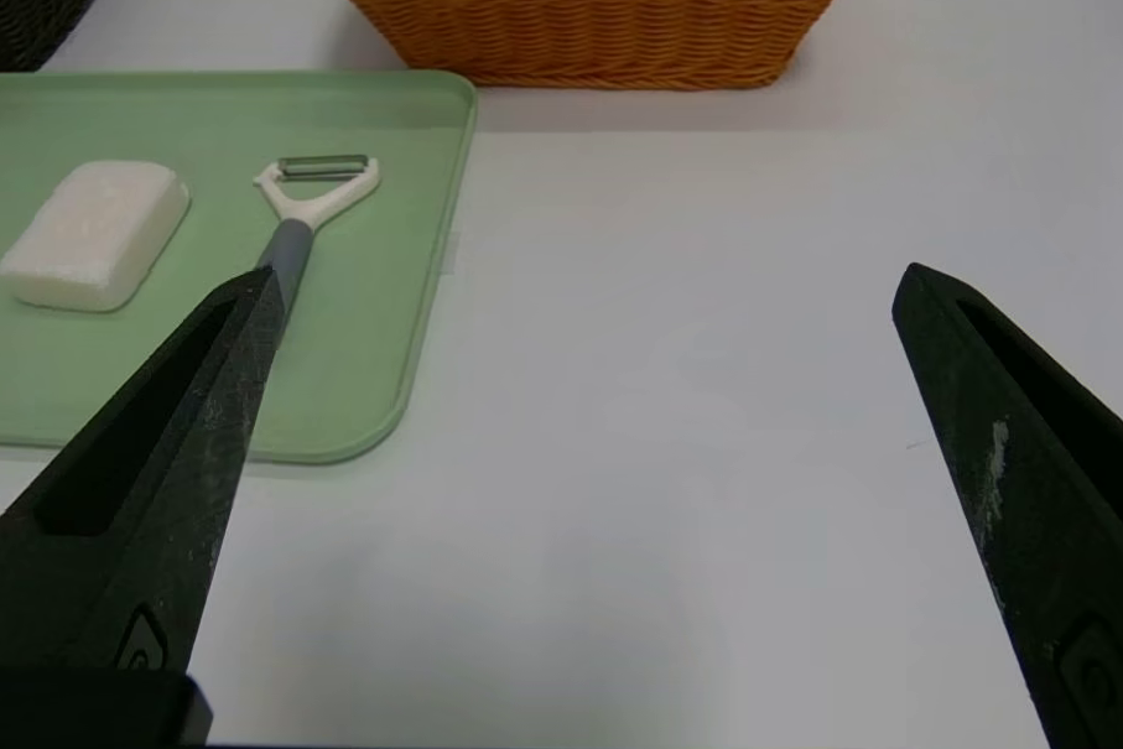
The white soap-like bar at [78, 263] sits 36.5 cm from the camera.
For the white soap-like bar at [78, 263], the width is 8.6 cm.
